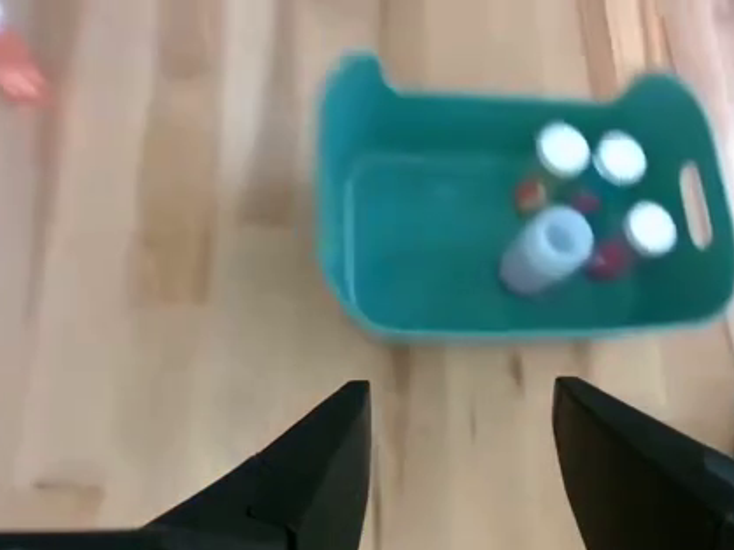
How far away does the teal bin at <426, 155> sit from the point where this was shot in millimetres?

The teal bin at <426, 155> sits 345 millimetres from the camera.

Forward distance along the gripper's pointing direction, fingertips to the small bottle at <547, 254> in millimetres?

Projected onto the approach axis, the distance from the fingertips to the small bottle at <547, 254> comes to 175 millimetres.

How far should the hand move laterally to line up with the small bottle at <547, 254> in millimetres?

Measured left/right from the fingertips, the small bottle at <547, 254> sits 51 millimetres right.

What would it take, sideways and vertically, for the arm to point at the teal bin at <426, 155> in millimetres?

Pointing the fingers straight at the teal bin at <426, 155> calls for a shift of 8 millimetres left and 23 millimetres up.

